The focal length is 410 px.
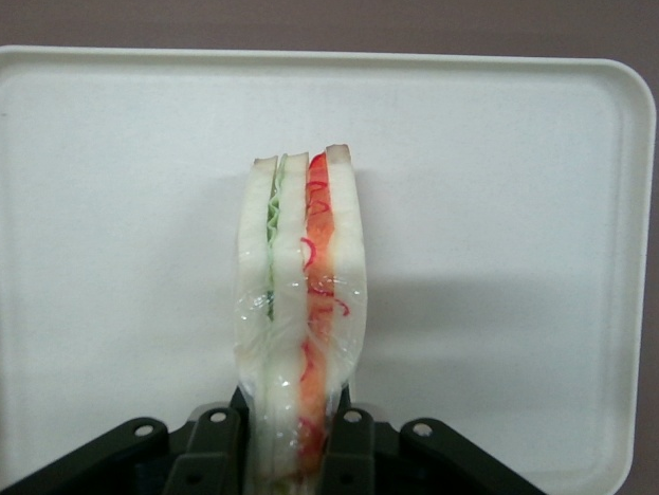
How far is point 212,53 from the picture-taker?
0.731ft

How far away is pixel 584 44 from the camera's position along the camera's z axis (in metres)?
0.236

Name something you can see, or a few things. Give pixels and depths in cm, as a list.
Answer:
- sandwich [300, 312]: 13.7 cm

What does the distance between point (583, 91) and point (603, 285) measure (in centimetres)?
11.5

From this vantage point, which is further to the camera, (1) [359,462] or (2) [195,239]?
(2) [195,239]

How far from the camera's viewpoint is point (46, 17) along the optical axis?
22.1 centimetres

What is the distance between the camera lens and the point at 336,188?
0.168 metres

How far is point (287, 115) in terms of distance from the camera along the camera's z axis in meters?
0.230

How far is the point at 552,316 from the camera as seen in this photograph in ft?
0.808

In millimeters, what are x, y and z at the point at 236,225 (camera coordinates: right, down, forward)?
(-53, -12, 233)

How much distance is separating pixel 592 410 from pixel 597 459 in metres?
0.032

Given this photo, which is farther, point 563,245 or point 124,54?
point 563,245

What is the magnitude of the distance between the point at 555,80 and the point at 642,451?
235 mm

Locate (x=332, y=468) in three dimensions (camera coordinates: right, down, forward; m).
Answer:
(0.001, 0.048, 0.089)

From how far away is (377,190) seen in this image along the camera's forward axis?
23.5 centimetres

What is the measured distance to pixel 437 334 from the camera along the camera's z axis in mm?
243

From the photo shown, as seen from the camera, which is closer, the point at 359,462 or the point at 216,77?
the point at 359,462

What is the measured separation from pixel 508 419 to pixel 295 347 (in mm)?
185
